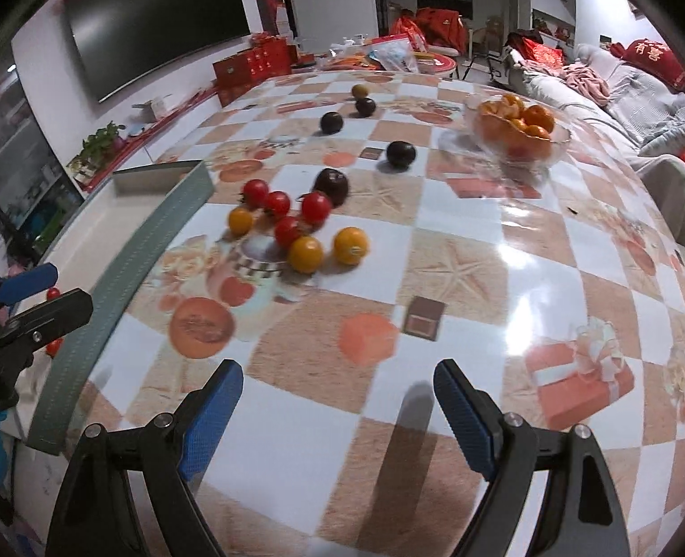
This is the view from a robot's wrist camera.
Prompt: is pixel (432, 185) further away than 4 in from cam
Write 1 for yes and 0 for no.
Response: 1

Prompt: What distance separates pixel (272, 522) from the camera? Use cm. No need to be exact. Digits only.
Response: 8

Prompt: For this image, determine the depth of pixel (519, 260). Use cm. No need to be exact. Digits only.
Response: 16

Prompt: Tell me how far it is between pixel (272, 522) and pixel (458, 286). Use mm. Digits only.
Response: 158

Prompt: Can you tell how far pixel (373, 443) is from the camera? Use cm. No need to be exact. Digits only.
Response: 11

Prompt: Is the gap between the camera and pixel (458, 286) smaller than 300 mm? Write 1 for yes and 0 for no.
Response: 1

